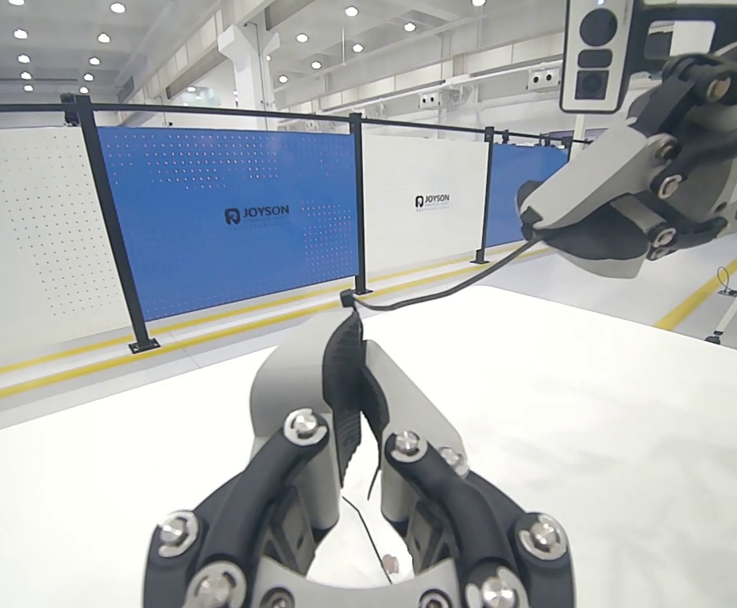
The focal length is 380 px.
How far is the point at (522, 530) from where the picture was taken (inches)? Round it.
3
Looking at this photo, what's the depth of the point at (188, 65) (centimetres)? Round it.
540
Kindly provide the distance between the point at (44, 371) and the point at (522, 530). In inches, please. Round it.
90
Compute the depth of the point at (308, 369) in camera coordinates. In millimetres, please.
103
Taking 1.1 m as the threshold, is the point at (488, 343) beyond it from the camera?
No
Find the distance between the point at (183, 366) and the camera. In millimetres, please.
1782
